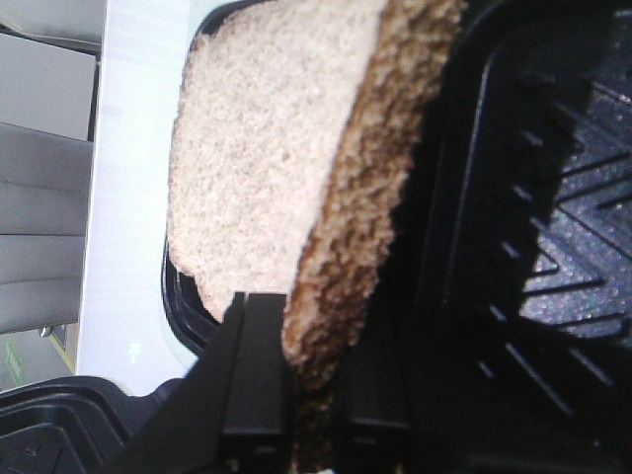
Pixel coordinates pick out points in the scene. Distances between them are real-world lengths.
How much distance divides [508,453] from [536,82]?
70 millimetres

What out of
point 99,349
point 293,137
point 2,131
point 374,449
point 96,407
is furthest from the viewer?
point 2,131

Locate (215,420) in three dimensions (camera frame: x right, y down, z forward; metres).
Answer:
(-0.015, 0.031, 0.074)

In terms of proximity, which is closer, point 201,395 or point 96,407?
point 201,395

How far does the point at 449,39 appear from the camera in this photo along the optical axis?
80 mm

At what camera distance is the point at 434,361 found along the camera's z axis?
88mm

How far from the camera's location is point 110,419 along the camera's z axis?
176 millimetres

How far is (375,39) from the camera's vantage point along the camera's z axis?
3.04 inches

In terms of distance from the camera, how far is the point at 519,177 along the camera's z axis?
0.333ft

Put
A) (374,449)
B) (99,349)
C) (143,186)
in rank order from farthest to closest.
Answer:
1. (99,349)
2. (143,186)
3. (374,449)

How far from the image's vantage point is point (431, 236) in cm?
11.8

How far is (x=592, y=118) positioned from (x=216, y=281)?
0.11 metres

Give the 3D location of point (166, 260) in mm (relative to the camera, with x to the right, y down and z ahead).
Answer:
(-66, 20, 214)

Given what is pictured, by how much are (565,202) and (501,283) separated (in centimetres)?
2.1

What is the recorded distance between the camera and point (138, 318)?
0.38 meters

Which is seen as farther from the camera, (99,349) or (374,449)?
(99,349)

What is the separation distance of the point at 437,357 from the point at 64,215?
4.431 ft

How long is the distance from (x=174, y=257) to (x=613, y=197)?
144 mm

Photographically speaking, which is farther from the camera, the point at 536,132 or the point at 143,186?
the point at 143,186

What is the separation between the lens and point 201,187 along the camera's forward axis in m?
0.17

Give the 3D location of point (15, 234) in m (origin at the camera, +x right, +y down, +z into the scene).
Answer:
(-0.746, 0.048, 1.210)

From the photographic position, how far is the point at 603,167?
90mm

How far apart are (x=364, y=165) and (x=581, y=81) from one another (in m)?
0.05
